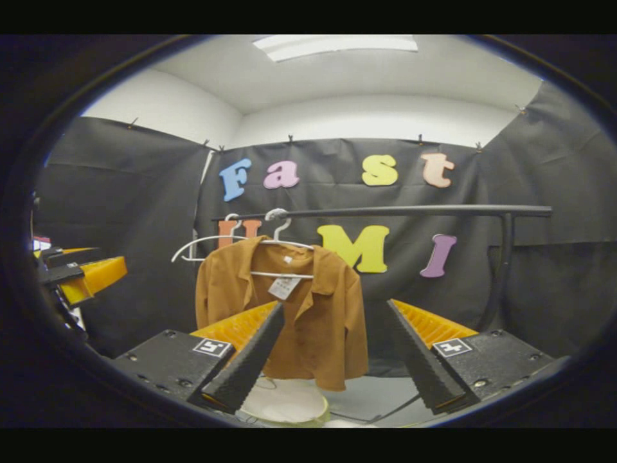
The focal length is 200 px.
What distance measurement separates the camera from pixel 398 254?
0.854 meters

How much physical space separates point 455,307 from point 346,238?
0.725 m

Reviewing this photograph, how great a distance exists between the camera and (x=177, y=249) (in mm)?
962

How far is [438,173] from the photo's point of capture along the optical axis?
2.625 ft

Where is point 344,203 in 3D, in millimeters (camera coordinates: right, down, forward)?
(176, -161, 963)

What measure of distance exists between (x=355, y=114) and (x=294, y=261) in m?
1.328

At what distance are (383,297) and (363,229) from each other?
399mm

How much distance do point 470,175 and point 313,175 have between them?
0.889 meters

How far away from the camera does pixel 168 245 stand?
3.035ft

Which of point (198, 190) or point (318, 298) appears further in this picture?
point (198, 190)

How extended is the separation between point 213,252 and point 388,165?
913mm

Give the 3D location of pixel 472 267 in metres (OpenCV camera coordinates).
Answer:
(0.817, 0.189, 0.689)

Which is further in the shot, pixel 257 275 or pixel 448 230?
pixel 448 230

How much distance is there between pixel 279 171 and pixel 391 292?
959 mm

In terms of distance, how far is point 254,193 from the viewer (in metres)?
1.083

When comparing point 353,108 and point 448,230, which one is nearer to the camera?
point 448,230

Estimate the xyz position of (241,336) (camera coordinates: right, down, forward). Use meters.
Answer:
(-0.041, 0.066, 0.091)

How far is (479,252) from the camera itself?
680 millimetres

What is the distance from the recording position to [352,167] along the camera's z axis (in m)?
0.968

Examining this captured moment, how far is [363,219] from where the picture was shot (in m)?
0.923

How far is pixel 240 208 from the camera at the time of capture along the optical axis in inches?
43.09

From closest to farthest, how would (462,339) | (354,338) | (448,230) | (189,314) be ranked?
(462,339), (354,338), (448,230), (189,314)

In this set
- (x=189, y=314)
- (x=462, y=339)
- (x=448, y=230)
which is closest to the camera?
(x=462, y=339)
